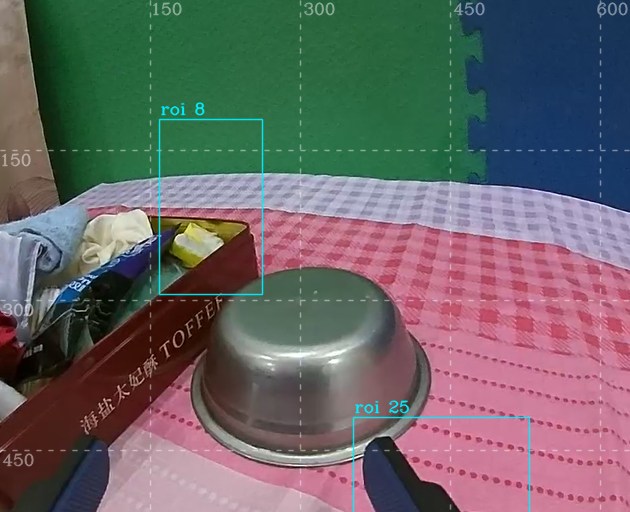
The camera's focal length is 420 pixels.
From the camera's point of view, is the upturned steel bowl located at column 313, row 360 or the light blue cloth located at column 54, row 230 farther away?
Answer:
The light blue cloth.
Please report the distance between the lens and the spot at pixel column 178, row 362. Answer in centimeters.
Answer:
21.3 cm.
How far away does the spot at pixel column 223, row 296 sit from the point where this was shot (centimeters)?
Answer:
25.2 cm.
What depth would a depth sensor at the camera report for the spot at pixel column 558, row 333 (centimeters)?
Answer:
23.2 cm.
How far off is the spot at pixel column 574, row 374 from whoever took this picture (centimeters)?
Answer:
19.9 cm.
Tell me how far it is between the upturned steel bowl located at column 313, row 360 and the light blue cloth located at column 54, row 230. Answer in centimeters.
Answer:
18.6 cm.
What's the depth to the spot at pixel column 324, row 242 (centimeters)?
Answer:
36.4 cm.
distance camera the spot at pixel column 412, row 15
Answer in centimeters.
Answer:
45.0 cm.
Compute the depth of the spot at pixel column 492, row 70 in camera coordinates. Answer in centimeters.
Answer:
44.5 cm.
